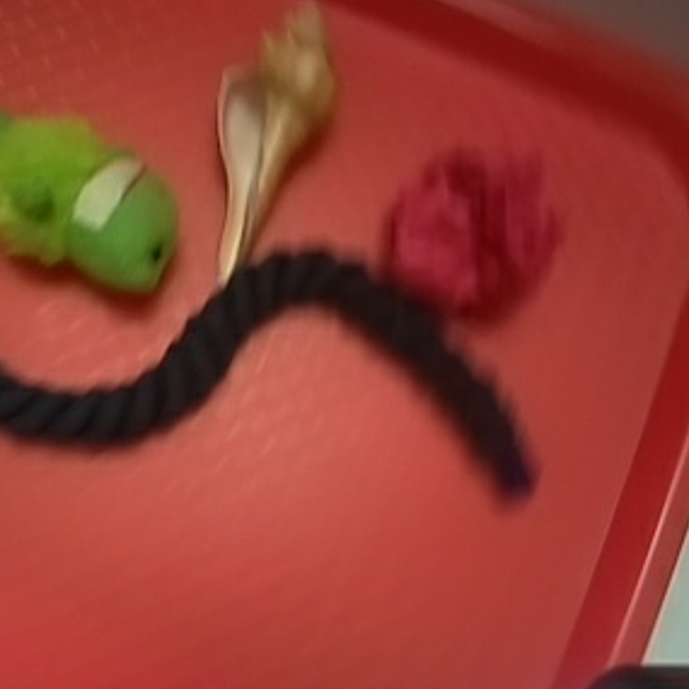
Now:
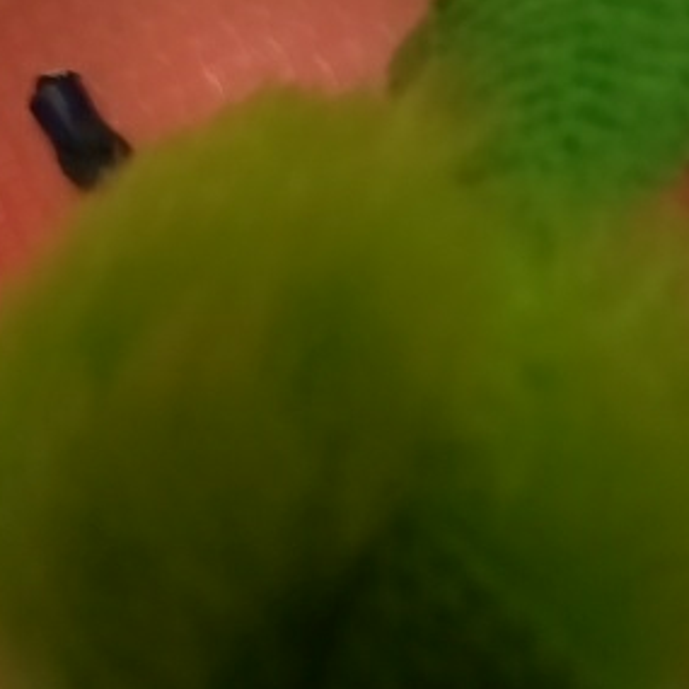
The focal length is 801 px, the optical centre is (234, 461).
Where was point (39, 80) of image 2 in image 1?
out of view
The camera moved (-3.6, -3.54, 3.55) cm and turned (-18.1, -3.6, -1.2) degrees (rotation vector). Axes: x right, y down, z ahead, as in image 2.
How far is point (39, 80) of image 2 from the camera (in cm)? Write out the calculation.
Match in image 1: out of view, so can't triangulate
Depth ≈ 19.9 cm
